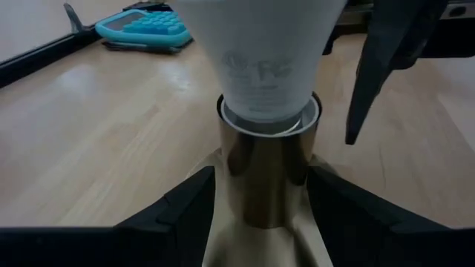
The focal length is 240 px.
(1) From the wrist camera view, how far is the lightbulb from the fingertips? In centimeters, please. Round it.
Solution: 6
